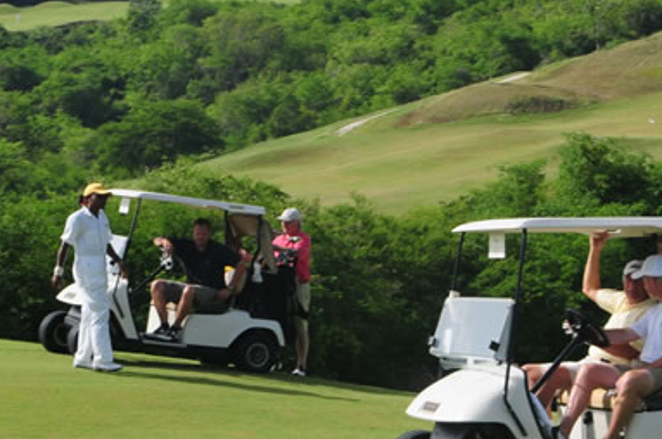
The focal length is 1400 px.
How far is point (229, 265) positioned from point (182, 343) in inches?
48.5

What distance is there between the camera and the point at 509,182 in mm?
59021

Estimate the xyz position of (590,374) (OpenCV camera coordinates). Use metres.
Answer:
(1.82, 1.09, 9.76)

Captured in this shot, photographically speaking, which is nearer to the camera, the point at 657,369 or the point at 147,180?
the point at 657,369

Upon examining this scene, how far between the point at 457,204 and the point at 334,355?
18230 mm

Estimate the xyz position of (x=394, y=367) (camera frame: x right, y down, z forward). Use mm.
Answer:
(1827, 4212, 39909)

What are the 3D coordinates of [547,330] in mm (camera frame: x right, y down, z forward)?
(6507, 3362, 41911)

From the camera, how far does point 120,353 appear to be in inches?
814

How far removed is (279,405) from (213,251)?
13.1 ft

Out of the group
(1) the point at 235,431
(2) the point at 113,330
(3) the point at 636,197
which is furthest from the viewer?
(3) the point at 636,197

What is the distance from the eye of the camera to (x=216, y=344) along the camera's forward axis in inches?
753

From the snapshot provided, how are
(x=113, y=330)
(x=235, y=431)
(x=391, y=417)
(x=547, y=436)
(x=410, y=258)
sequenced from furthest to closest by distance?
(x=410, y=258) > (x=113, y=330) > (x=391, y=417) > (x=235, y=431) > (x=547, y=436)

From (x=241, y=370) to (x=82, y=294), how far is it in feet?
10.8

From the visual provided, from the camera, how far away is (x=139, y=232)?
111 ft

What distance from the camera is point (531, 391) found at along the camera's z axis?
9683 millimetres

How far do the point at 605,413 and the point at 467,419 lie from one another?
4.14 ft

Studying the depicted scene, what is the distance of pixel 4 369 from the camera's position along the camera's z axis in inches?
651

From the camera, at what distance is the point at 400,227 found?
45.4 meters

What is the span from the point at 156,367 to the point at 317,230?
22326mm

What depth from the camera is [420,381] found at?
40.3m

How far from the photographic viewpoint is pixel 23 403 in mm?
13739

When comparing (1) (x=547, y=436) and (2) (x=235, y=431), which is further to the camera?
(2) (x=235, y=431)

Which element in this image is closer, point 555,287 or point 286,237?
point 286,237
